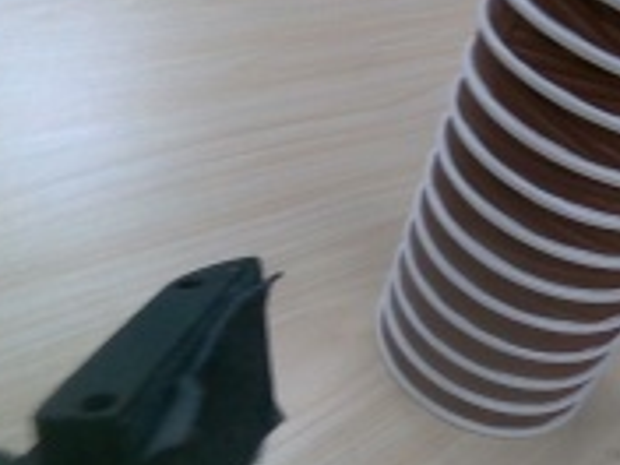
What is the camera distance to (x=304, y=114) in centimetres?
39.9

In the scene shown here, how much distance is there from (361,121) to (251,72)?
6.4 centimetres

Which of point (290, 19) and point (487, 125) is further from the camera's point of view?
point (290, 19)

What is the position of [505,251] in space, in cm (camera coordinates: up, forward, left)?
(-0.6, 22.0, -5.8)

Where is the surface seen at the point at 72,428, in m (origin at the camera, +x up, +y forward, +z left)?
(-0.016, 0.068, 0.019)

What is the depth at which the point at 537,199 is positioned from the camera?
202 millimetres

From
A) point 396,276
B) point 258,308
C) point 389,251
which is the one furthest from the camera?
point 389,251

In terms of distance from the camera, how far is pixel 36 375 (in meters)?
0.259

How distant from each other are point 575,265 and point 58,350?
0.550 feet

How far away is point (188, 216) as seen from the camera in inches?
12.87

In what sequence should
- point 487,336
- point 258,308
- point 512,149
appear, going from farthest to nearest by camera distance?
point 487,336
point 512,149
point 258,308

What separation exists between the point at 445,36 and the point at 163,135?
0.223 m

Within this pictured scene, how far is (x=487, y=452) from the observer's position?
261mm

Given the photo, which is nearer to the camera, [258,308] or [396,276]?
[258,308]

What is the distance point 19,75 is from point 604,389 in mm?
291

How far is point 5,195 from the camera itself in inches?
12.51

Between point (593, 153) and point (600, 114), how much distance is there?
1.2cm

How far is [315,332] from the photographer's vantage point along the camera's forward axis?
29.0cm

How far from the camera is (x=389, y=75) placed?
44.6 centimetres

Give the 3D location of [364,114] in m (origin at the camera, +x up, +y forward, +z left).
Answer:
(0.062, 0.410, -0.030)

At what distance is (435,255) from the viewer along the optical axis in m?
0.243

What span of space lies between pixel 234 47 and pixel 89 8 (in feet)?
0.245

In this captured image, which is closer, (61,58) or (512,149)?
(512,149)
